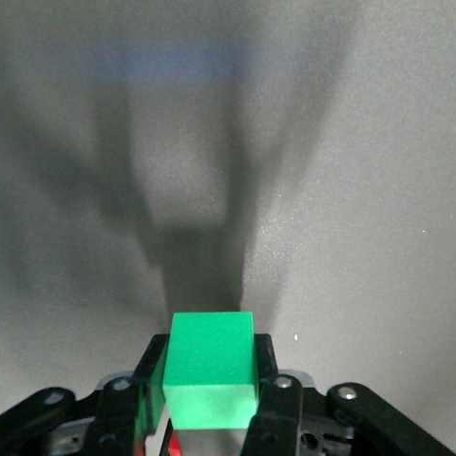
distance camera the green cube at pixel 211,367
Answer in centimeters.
The camera is 13.5 centimeters from the green cube at pixel 211,367.
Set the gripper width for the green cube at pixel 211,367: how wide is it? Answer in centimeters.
About 3.4 centimeters across.
